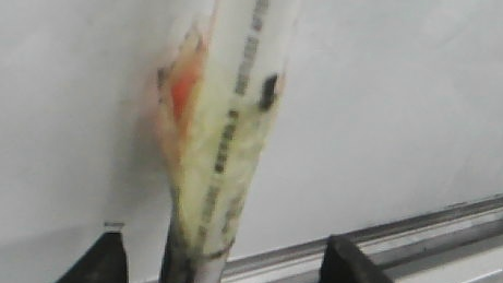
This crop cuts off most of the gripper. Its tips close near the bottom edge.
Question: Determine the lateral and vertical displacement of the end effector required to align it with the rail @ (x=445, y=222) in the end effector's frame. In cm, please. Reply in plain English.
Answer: It's 9.0 cm to the right and 4.5 cm down in the gripper's frame.

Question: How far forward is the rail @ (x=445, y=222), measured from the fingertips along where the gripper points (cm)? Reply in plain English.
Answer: Estimated 9.3 cm.

